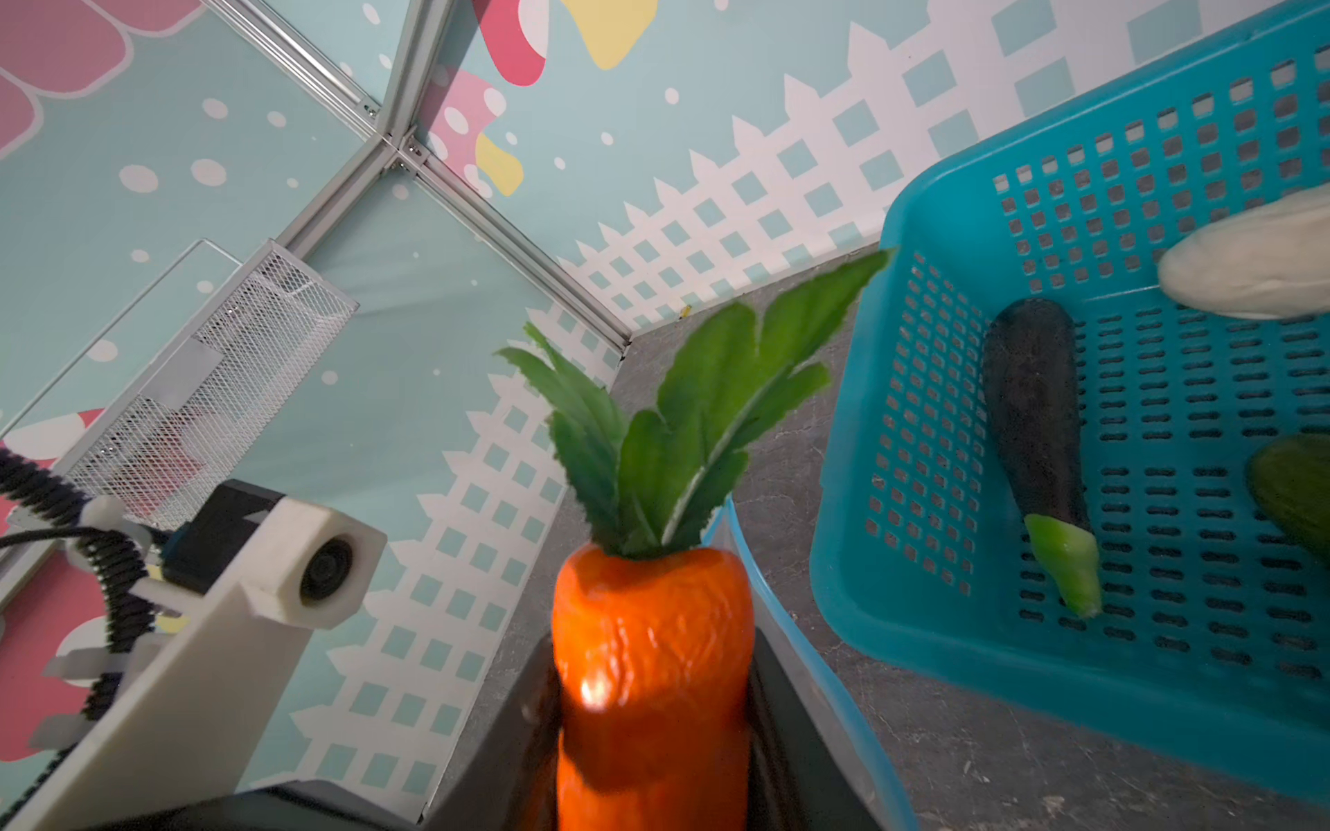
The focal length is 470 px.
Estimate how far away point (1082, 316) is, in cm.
27.6
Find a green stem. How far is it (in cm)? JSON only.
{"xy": [1064, 546], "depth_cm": 20.7}
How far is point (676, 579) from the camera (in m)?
0.075
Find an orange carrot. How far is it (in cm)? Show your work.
Location: (653, 621)
Edge pixels: (562, 688), (745, 688)
Span in the image = 745 - 562 = 183 px
Actual span: about 2.9 cm
Distance = focal length * actual span / span in the image = 470 * 2.9 / 183 = 7.4 cm
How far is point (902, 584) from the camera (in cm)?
21.2
